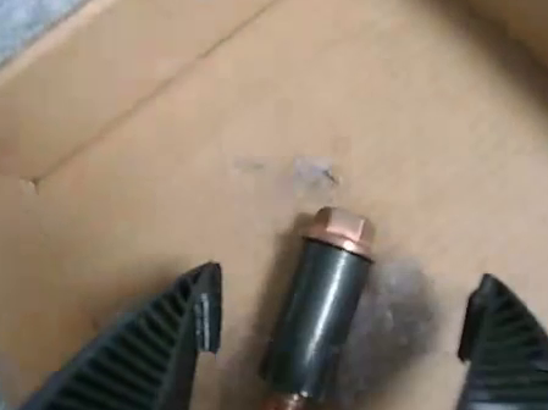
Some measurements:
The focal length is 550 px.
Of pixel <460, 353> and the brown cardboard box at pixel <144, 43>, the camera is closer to pixel <460, 353>.
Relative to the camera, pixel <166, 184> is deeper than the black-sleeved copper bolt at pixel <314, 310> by three centimetres.
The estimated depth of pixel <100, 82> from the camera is fifteen centimetres.
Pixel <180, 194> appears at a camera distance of sixteen centimetres.
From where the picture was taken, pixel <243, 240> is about fifteen centimetres away.
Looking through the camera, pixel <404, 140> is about fifteen centimetres away.
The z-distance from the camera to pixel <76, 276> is sixteen centimetres.
